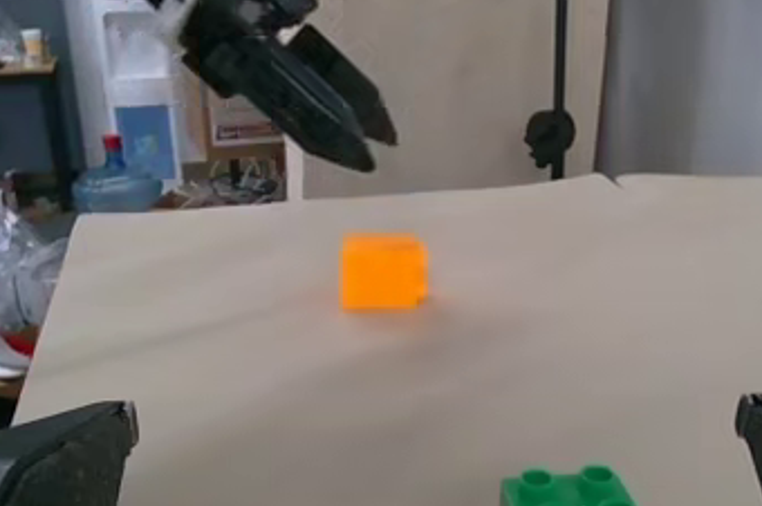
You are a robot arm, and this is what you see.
width of the orange cube?
[a] 4.3cm
[b] 2.3cm
[c] 7.7cm
a
